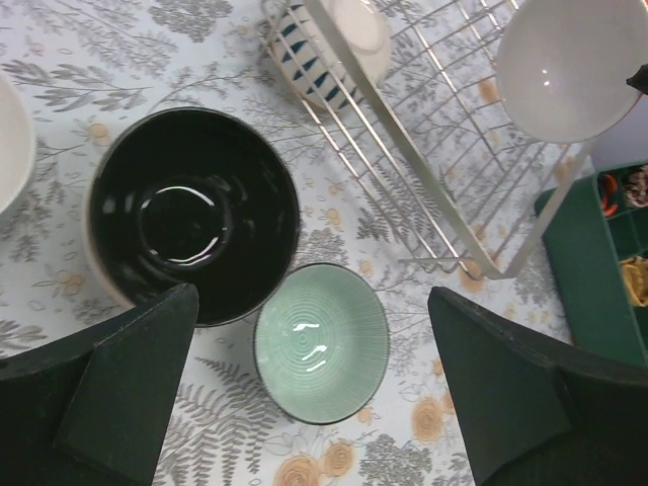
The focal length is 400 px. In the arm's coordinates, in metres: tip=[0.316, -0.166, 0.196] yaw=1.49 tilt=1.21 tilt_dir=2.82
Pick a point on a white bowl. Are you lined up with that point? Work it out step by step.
White bowl: at (568, 56)
Going straight down, the gripper lands at: (236, 312)
Gap right in the picture: about 0.224 m
Gap up in the picture: about 0.203 m
Picture right, in the arm's axes = (cos(yaw), sin(yaw)) = (cos(1.49), sin(1.49)) = (0.081, 0.997)
Picture up, in the arm's axes = (-sin(yaw), cos(yaw)) = (-0.997, 0.081)
Move = gap right * picture right + gap up * picture up = 0.224 * (0.081, 0.997) + 0.203 * (-0.997, 0.081) = (-0.184, 0.240) m
New position = tip + move = (0.316, -0.166) + (-0.184, 0.240) = (0.132, 0.074) m
Length of the move = sqrt((-0.184)^2 + 0.240^2) = 0.302 m
Lined up (within 0.02 m)? 0.302 >= 0.02, so no
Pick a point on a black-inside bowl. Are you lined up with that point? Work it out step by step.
Black-inside bowl: at (192, 197)
Going straight down, the gripper lands at: (236, 312)
Gap right in the picture: about -0.022 m
Gap up in the picture: about 0.070 m
Picture right, in the arm's axes = (cos(yaw), sin(yaw)) = (cos(1.49), sin(1.49)) = (0.081, 0.997)
Picture up, in the arm's axes = (-sin(yaw), cos(yaw)) = (-0.997, 0.081)
Move = gap right * picture right + gap up * picture up = -0.022 * (0.081, 0.997) + 0.070 * (-0.997, 0.081) = (-0.072, -0.016) m
New position = tip + move = (0.316, -0.166) + (-0.072, -0.016) = (0.244, -0.182) m
Length of the move = sqrt((-0.072)^2 + (-0.016)^2) = 0.074 m
Lined up (within 0.02 m)? 0.074 >= 0.02, so no
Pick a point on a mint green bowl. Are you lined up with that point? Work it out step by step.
Mint green bowl: at (322, 329)
Going straight down, the gripper lands at: (236, 312)
Gap right in the picture: about 0.104 m
Gap up in the picture: about -0.003 m
Picture right, in the arm's axes = (cos(yaw), sin(yaw)) = (cos(1.49), sin(1.49)) = (0.081, 0.997)
Picture up, in the arm's axes = (-sin(yaw), cos(yaw)) = (-0.997, 0.081)
Move = gap right * picture right + gap up * picture up = 0.104 * (0.081, 0.997) + (-0.003) * (-0.997, 0.081) = (0.011, 0.103) m
New position = tip + move = (0.316, -0.166) + (0.011, 0.103) = (0.327, -0.063) m
Length of the move = sqrt(0.011^2 + 0.103^2) = 0.104 m
Lined up (within 0.02 m)? 0.104 >= 0.02, so no
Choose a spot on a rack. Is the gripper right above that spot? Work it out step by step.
Rack: at (443, 167)
Going straight down, the gripper lands at: (236, 312)
Gap right in the picture: about 0.275 m
Gap up in the picture: about 0.190 m
Picture right, in the arm's axes = (cos(yaw), sin(yaw)) = (cos(1.49), sin(1.49)) = (0.081, 0.997)
Picture up, in the arm's axes = (-sin(yaw), cos(yaw)) = (-0.997, 0.081)
Move = gap right * picture right + gap up * picture up = 0.275 * (0.081, 0.997) + 0.190 * (-0.997, 0.081) = (-0.167, 0.290) m
New position = tip + move = (0.316, -0.166) + (-0.167, 0.290) = (0.149, 0.124) m
Length of the move = sqrt((-0.167)^2 + 0.290^2) = 0.335 m
Lined up (within 0.02 m)? 0.335 >= 0.02, so no
